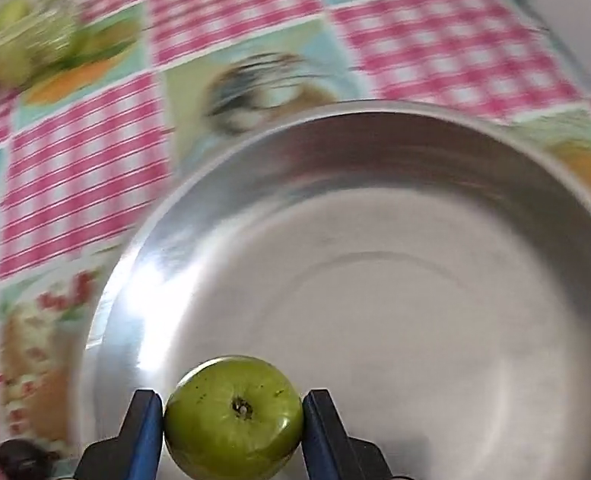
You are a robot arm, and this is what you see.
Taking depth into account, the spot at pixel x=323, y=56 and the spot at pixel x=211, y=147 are 8.9 centimeters apart.
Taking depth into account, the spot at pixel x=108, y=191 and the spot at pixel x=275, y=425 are 19.4 centimeters apart.
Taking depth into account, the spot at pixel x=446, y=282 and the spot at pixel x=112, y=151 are 20.1 centimeters apart.
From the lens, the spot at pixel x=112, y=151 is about 26.3 centimeters away.
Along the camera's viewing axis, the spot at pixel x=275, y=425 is 10.0 centimeters out.
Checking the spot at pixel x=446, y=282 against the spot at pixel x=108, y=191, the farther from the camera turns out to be the spot at pixel x=108, y=191.
